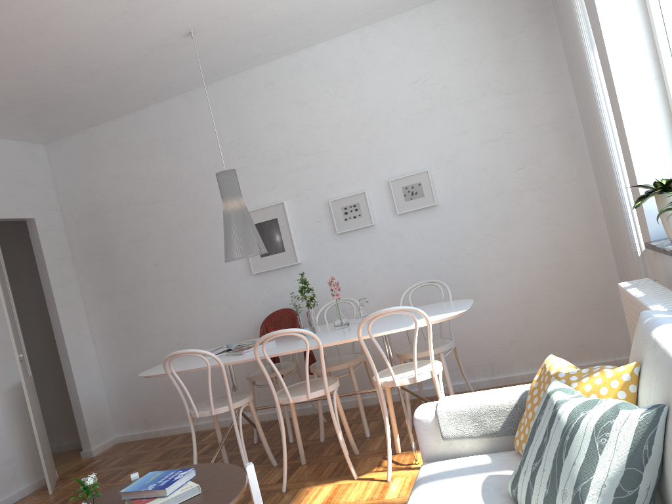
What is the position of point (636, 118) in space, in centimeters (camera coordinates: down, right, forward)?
(-74, 155, 299)

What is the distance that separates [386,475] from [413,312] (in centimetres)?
102

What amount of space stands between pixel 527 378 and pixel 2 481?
13.1 ft

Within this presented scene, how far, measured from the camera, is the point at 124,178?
526 cm

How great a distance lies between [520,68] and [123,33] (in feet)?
8.87

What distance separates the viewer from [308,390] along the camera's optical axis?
3.29 metres

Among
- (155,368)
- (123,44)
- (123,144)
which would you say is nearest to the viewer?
(123,44)

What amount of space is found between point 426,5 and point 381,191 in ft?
4.64

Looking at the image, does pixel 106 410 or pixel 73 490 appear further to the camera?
pixel 106 410

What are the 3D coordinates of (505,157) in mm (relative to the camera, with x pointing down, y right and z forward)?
(-766, 1238, 4245)

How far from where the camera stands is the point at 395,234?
14.9 ft

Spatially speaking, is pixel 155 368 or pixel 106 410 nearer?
pixel 155 368

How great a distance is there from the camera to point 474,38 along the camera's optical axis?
13.9ft

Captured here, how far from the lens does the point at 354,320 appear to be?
4.06m

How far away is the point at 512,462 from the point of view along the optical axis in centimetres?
188

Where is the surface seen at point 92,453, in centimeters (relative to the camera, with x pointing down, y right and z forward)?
(171, -217, 520)

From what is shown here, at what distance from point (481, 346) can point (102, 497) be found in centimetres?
317

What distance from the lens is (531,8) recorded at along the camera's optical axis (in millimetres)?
4109

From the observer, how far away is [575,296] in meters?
4.18

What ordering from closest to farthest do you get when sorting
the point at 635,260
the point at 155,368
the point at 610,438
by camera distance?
the point at 610,438 → the point at 635,260 → the point at 155,368

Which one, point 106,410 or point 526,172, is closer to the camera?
point 526,172

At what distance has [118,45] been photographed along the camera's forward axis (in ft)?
12.4

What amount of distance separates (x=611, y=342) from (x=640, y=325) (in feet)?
8.49
